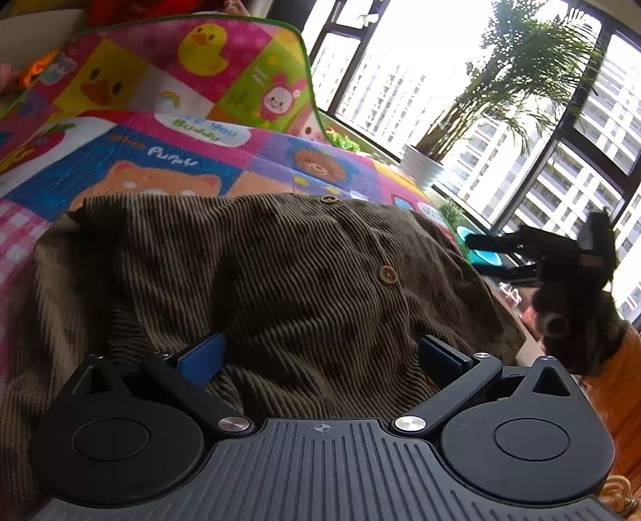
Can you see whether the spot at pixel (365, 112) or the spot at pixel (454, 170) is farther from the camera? The more distant is the spot at pixel (365, 112).
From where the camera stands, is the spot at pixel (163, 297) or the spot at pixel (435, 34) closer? That's the spot at pixel (163, 297).
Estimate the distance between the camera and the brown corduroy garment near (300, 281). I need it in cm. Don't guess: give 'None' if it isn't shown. Maybe 16.4cm.
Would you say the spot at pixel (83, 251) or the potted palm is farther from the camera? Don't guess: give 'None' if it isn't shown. The potted palm is further.
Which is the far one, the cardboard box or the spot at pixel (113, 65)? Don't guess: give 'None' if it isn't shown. None
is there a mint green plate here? no
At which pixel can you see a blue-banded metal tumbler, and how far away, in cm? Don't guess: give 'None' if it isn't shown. None
